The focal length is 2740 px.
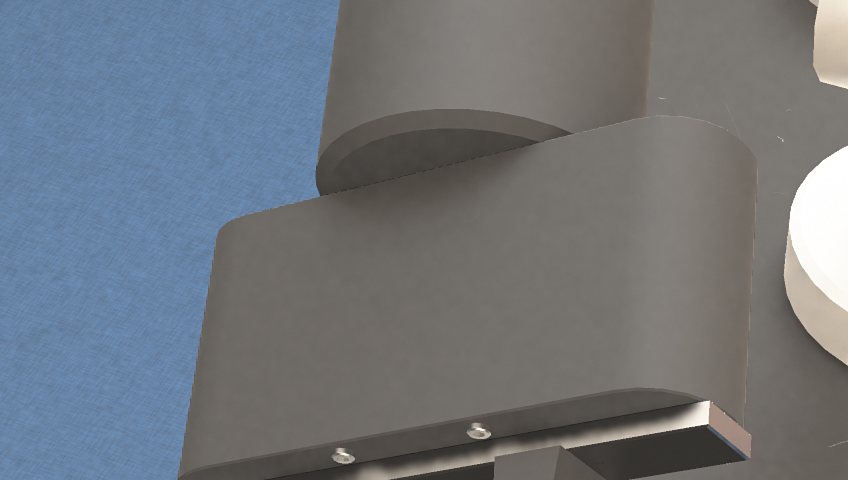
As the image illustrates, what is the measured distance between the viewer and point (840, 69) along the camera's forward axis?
1.022 meters

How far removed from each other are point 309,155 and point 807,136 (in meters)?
1.438

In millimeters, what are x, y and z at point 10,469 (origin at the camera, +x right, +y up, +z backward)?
(-349, -194, -2311)

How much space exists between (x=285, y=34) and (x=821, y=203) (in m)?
1.675

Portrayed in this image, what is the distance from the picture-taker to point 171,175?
102.10 inches

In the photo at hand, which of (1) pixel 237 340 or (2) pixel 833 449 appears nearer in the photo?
(1) pixel 237 340

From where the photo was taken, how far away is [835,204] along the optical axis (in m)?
1.118

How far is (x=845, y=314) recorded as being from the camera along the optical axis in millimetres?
1078

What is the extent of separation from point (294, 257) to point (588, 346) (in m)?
0.087

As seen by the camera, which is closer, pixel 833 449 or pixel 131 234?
pixel 833 449

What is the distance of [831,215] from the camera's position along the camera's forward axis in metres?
1.113

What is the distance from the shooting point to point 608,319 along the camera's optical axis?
54.4 centimetres

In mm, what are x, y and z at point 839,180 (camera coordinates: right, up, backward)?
(171, 25, -1129)

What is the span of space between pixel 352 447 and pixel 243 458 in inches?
1.05

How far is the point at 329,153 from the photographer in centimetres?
59.5

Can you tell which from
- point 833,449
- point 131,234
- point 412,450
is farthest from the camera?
point 131,234

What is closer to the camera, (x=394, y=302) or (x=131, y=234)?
(x=394, y=302)

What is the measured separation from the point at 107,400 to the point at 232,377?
1793 millimetres

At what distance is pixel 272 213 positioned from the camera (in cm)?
61.4

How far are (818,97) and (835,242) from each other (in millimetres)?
141

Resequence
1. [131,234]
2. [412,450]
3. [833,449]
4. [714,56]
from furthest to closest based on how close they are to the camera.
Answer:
[131,234]
[714,56]
[833,449]
[412,450]

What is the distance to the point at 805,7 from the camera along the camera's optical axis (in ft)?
4.180

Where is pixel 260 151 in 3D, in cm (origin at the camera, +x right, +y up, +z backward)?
(-15.6, 8.5, -261.9)
